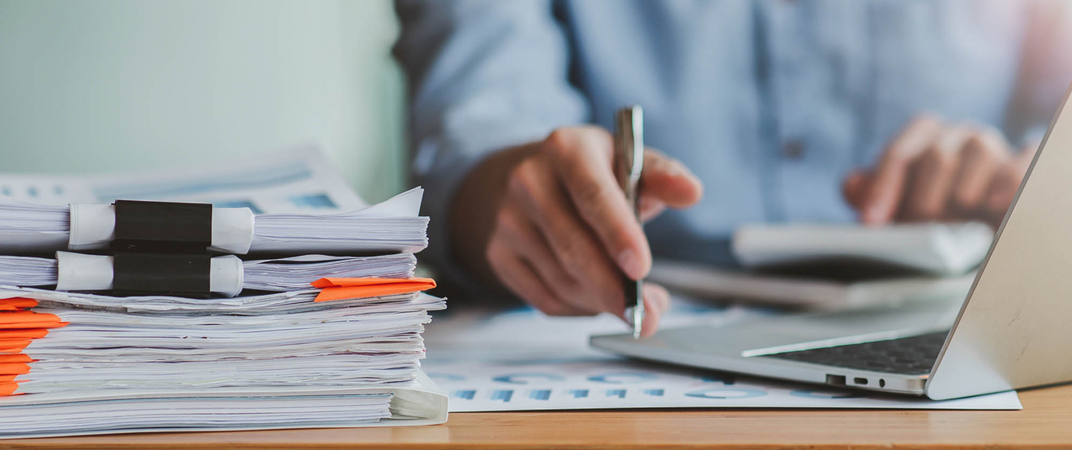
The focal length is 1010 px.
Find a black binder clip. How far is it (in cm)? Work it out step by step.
Position in the image: (162, 226)
Edge pixels: (116, 226), (211, 227)
Size in pixels = sqrt((211 - 116)^2 + (227 - 226)^2) = 95 px
True size: about 4.3 cm
Distance from the camera = focal length * true size / size in pixels = 1010 * 4.3 / 95 = 45.7 cm
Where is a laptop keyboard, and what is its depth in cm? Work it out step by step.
Position in the image: (878, 355)
Edge pixels: (765, 355), (940, 351)
Size in pixels = sqrt((940 - 765)^2 + (355 - 351)^2) = 175 px
True size: about 9.6 cm
Distance from the camera = focal length * true size / size in pixels = 1010 * 9.6 / 175 = 55.4 cm
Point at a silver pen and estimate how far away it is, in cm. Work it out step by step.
Position in the image: (632, 193)
Edge pixels: (629, 105), (636, 336)
Size in pixels = sqrt((636 - 629)^2 + (336 - 105)^2) = 231 px
True size: about 15.1 cm
Distance from the camera = focal length * true size / size in pixels = 1010 * 15.1 / 231 = 66.0 cm
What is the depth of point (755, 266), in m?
0.967
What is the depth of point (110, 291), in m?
0.466
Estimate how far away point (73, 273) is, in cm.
45.0
